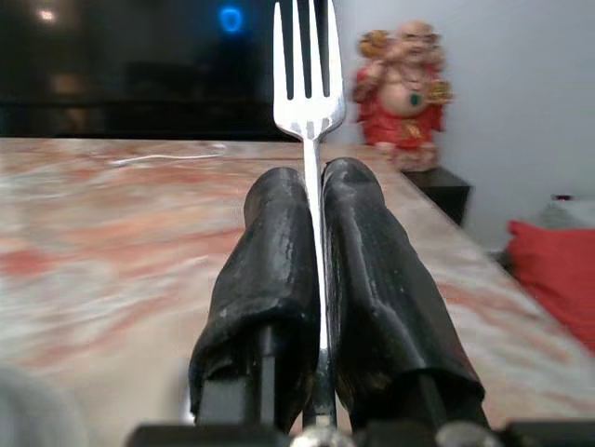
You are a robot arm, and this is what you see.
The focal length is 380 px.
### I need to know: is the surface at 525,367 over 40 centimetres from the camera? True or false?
False

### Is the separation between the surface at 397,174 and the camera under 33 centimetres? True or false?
False

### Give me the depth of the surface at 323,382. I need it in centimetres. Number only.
7.2

